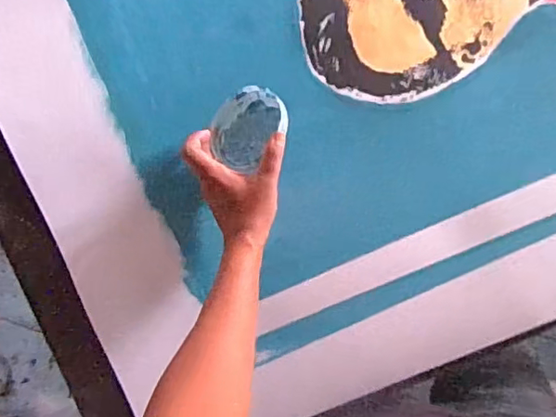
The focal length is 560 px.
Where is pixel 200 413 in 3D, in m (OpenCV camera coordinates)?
(-0.063, 0.167, 0.435)

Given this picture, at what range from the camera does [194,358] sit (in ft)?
1.55

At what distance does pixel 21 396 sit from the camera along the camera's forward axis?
142.2 cm

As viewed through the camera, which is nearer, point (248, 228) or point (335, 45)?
point (248, 228)

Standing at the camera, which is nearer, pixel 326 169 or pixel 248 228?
pixel 248 228

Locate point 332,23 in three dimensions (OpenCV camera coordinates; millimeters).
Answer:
(57, -200, 663)

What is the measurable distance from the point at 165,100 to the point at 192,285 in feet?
0.71

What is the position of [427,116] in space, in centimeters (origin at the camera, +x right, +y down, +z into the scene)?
(16.2, -9.7, 65.8)

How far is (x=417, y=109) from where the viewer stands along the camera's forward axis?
65.7 cm

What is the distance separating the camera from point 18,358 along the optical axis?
4.672ft

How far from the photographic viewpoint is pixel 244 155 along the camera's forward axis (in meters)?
0.62

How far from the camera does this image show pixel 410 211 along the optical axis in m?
0.68

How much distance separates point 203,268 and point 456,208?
298 mm

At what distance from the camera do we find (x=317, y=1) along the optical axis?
66.6 cm

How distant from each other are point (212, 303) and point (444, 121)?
0.33 meters

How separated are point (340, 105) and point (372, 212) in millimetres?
129

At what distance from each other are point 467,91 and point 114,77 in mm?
398

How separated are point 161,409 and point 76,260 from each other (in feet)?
1.02

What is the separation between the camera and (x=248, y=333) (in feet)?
1.70

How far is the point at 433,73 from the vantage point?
655mm
